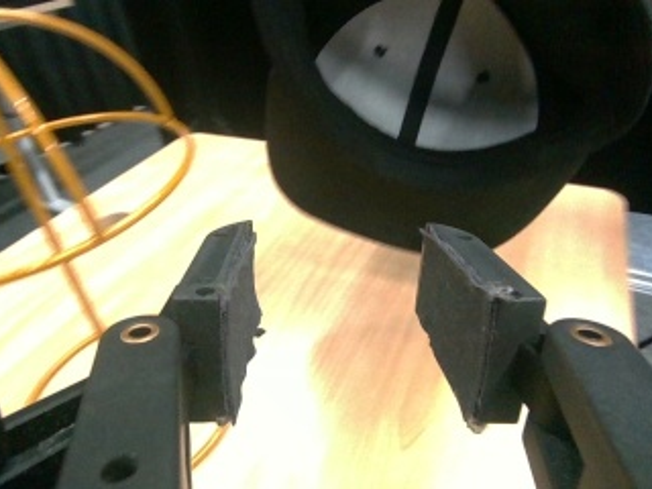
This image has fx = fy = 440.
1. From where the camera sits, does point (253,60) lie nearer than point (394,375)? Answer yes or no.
No.
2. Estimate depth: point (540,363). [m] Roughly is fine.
0.07 meters.
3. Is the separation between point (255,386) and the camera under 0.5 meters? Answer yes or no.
Yes.
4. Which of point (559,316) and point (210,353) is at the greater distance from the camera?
Point (559,316).
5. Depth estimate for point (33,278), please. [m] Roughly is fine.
0.44 meters.
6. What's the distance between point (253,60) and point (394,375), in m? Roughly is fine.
1.42 meters.
